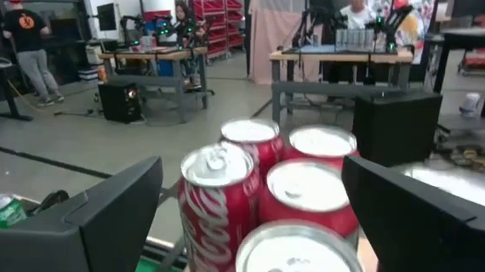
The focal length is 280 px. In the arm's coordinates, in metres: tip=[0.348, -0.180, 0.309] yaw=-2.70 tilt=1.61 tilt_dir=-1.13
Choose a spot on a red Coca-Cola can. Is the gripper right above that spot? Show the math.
Red Coca-Cola can: pixel (252, 133)
Going straight down, the gripper lands at: (264, 256)
Gap right in the picture ≈ 0.004 m
Gap up in the picture ≈ 0.139 m
Picture right, in the arm's axes = (cos(yaw), sin(yaw)) = (cos(-2.70), sin(-2.70)) = (-0.904, -0.427)
Picture up, in the arm's axes = (-sin(yaw), cos(yaw)) = (0.427, -0.904)
Move = gap right · picture right + gap up · picture up = 0.004 · (-0.904, -0.427) + 0.139 · (0.427, -0.904) = (0.056, -0.127) m
New position = tip + move = (0.348, -0.180) + (0.056, -0.127) = (0.404, -0.307) m
Distance to move = √(0.056² + (-0.127)²) = 0.139 m
Lined up (within 0.02 m)? 0.139 ≥ 0.02, so no
